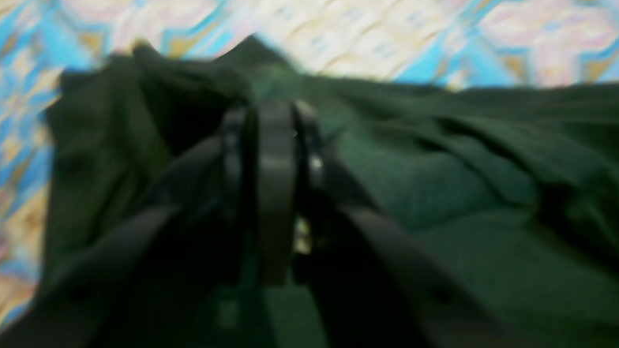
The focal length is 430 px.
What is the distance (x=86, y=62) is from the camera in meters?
0.226

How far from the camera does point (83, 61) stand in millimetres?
226

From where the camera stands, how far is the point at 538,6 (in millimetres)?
276

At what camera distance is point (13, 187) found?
213mm

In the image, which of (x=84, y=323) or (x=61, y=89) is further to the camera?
(x=61, y=89)

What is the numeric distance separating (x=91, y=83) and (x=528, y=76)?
25.3 cm

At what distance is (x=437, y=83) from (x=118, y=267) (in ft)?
0.757

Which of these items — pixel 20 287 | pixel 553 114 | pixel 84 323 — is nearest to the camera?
pixel 84 323

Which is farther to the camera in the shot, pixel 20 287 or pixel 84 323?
pixel 20 287

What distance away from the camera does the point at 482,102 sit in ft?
0.848

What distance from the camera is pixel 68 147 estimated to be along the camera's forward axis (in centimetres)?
20.8

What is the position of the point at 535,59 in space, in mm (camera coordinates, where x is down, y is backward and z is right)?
(-70, -271, 136)

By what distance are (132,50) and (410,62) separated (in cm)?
16.1

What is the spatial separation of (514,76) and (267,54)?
14.9 cm

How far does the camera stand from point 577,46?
0.911 feet

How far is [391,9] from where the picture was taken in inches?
10.23

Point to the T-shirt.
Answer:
(506, 200)

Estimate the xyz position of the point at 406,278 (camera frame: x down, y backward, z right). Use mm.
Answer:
(16, -68, 14)
